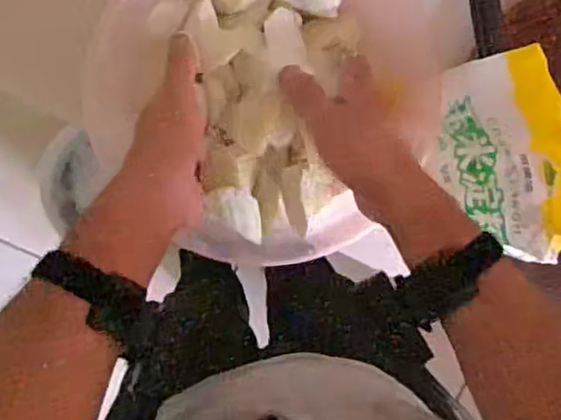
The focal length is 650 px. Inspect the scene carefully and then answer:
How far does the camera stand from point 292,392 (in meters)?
0.459

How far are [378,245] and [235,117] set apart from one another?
0.529ft

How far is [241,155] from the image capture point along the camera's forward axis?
21.12 inches

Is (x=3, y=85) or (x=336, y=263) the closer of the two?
(x=336, y=263)

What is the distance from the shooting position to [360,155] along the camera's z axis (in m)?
0.495

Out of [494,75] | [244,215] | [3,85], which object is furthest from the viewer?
[3,85]

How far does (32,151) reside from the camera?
1.402m

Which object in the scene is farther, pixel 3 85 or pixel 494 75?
pixel 3 85

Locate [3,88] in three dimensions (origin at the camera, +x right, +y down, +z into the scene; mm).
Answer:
(-564, -249, 1323)

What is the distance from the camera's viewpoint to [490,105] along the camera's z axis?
1.600 ft

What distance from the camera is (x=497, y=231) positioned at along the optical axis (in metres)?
0.528

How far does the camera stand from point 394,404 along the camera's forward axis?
47.7cm

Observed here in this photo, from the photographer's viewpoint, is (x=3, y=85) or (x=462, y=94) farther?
(x=3, y=85)

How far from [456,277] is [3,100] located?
1148mm

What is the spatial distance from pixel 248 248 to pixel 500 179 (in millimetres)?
213

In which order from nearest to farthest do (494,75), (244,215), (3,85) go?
(494,75) < (244,215) < (3,85)

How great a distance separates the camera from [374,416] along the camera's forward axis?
1.434 feet

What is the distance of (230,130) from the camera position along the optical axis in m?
0.545

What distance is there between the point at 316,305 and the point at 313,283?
19 mm

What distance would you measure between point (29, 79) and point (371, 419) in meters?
1.134

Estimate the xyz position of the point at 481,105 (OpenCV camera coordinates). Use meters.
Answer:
(0.157, -0.082, 0.495)

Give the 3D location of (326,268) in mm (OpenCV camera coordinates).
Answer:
(39, 48, 549)

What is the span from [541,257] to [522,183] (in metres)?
0.060
